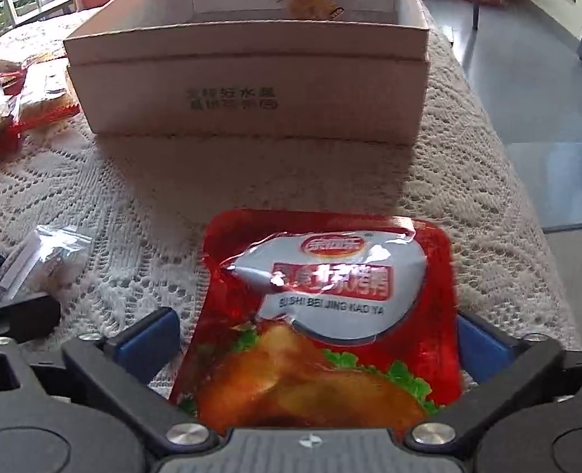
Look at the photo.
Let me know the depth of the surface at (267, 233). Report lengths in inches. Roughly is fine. About 6 in
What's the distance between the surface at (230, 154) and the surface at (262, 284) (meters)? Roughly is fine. About 0.11 m
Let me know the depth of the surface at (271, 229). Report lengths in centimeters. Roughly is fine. About 14 cm
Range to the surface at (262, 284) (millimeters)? About 128 mm
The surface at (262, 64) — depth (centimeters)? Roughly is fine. About 19 cm
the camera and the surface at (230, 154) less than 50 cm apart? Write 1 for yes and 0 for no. 1
